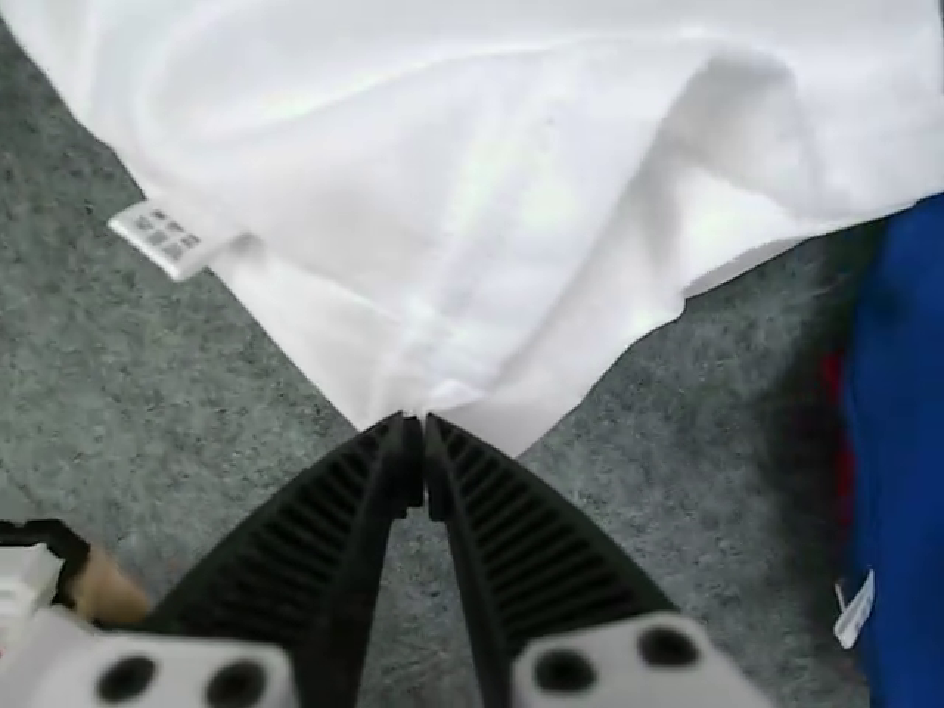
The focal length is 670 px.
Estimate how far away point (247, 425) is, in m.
0.193
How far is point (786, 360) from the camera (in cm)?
17.9
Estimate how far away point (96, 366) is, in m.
0.186
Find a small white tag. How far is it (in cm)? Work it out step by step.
Pixel: (853, 618)
Edges: (841, 643), (874, 577)
Size in the image = √((874 − 841)² + (643 − 577)²) = 74 px
Real size ≈ 1.9 cm
Depth = focal length × real size ÷ size in the image = 670 × 1.9 ÷ 74 = 17.2 cm
